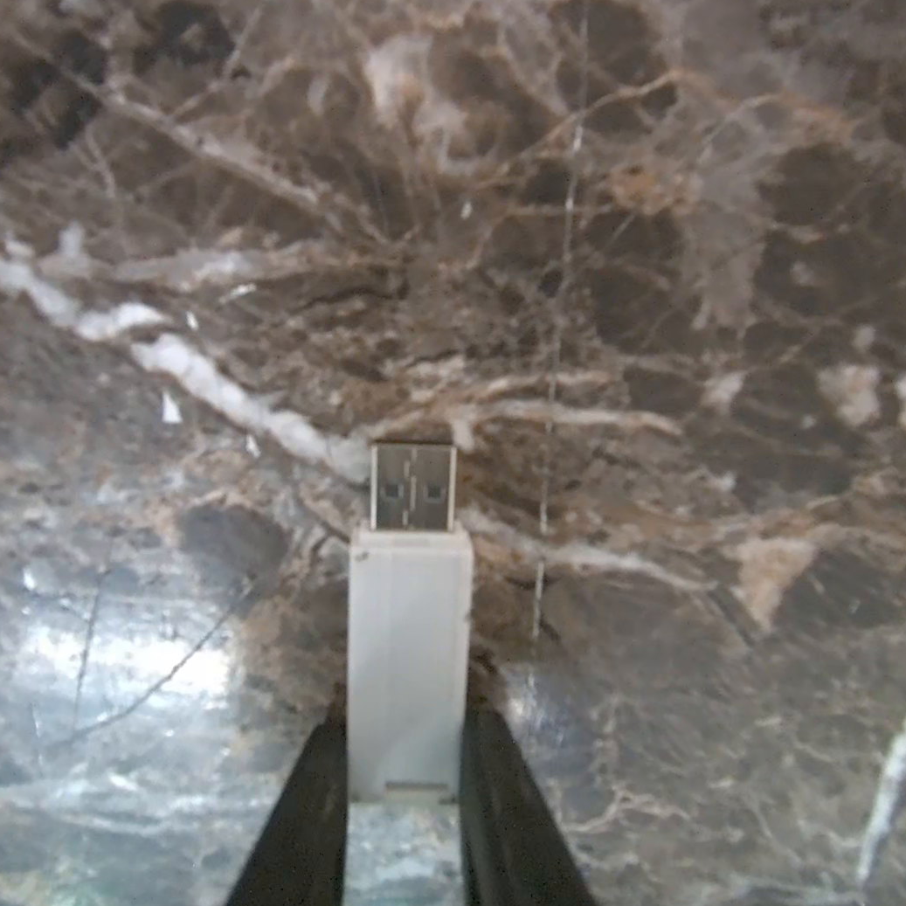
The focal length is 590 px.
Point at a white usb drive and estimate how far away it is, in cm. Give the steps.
Pixel: (411, 551)
Endpoints: (405, 799), (414, 443)
Apparent size = √((414 - 405)² + (799 - 443)²) = 356 px
Actual size ≈ 5.2 cm
Distance from the camera = focal length · actual size / apparent size = 590 · 5.2 / 356 = 8.6 cm
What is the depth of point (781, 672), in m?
0.10
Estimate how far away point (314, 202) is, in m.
0.08
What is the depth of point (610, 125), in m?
0.08
